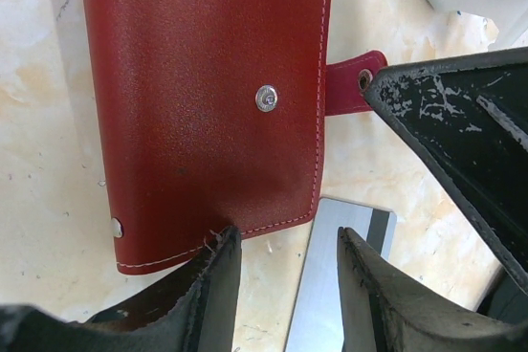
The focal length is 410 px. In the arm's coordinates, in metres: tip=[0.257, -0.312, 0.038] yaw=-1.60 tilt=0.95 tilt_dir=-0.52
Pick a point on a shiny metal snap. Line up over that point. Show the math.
Shiny metal snap: pixel (265, 97)
Where the gripper would land: (272, 232)
Error right in the image ≈ -0.009 m
Error up in the image ≈ 0.049 m
Image right, in the arm's axes = (cos(yaw), sin(yaw)) = (cos(-1.60), sin(-1.60)) = (-0.029, -1.000)
Image up, in the arm's axes = (-sin(yaw), cos(yaw)) = (1.000, -0.029)
Move = error right · image right + error up · image up = -0.009 · (-0.029, -1.000) + 0.049 · (1.000, -0.029) = (0.049, 0.008) m
Goal = tip + move = (0.257, -0.312) + (0.049, 0.008) = (0.306, -0.304) m
Length of the move = √(0.049² + 0.008²) = 0.050 m
Lined up before moving (within 0.02 m)? 0.050 ≥ 0.02, so no
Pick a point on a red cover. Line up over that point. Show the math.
Red cover: pixel (206, 23)
Where the gripper would land: (272, 232)
Error right in the image ≈ -0.032 m
Error up in the image ≈ 0.068 m
Image right, in the arm's axes = (cos(yaw), sin(yaw)) = (cos(-1.60), sin(-1.60)) = (-0.029, -1.000)
Image up, in the arm's axes = (-sin(yaw), cos(yaw)) = (1.000, -0.029)
Move = error right · image right + error up · image up = -0.032 · (-0.029, -1.000) + 0.068 · (1.000, -0.029) = (0.069, 0.030) m
Goal = tip + move = (0.257, -0.312) + (0.069, 0.030) = (0.326, -0.282) m
Length of the move = √(0.069² + 0.030²) = 0.075 m
Lined up before moving (within 0.02 m)? 0.075 ≥ 0.02, so no
